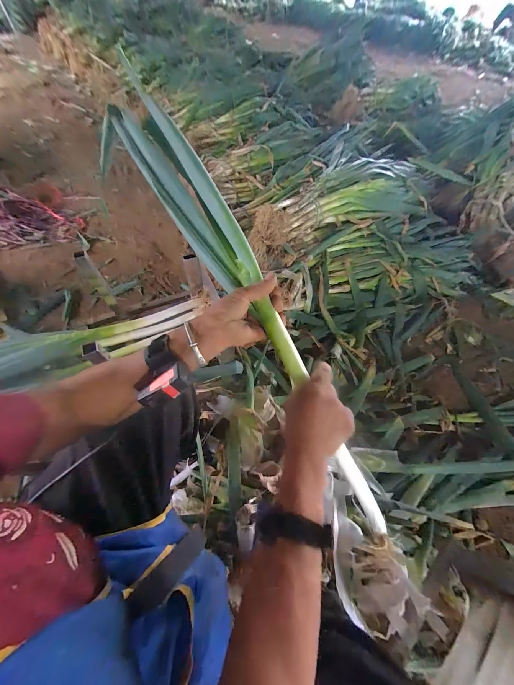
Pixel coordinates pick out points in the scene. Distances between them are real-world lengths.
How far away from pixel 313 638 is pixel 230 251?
434mm

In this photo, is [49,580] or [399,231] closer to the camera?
[49,580]

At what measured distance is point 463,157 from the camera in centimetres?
158.4

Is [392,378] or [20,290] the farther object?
[20,290]

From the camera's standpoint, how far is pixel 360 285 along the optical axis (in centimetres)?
103.4

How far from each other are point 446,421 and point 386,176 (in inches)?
42.34

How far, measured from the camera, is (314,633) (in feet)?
0.680

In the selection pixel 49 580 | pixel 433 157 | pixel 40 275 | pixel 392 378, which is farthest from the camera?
pixel 433 157

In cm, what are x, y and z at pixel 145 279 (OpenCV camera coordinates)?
(-53.7, -30.6, 115.7)

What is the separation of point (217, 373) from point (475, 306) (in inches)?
50.93

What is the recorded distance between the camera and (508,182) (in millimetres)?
1281

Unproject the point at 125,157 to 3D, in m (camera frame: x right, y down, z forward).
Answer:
(-0.962, -1.357, 1.752)

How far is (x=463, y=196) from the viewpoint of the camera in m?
1.300

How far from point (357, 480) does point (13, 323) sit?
54.61 inches

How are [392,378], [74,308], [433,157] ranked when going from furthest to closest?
[433,157]
[74,308]
[392,378]

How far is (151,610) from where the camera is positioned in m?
0.260

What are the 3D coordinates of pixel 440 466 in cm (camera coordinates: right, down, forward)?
(50.9, 34.3, 66.3)

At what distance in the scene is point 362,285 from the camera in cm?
103.3

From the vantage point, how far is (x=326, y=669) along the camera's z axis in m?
0.315

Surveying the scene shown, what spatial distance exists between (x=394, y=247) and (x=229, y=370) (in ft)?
2.989

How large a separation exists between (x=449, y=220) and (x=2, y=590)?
176.3 centimetres

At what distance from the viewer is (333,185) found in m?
1.039
